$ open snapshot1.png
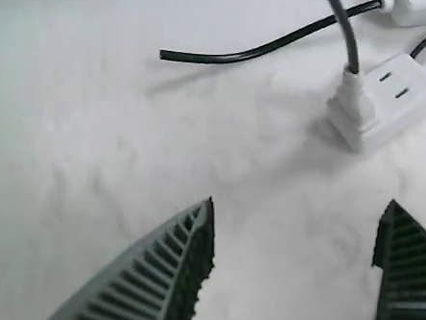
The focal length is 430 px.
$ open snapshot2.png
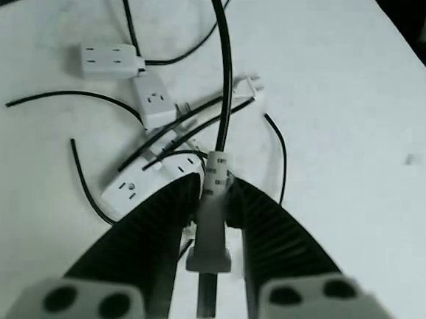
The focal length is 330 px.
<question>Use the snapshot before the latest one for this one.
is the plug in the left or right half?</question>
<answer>right</answer>
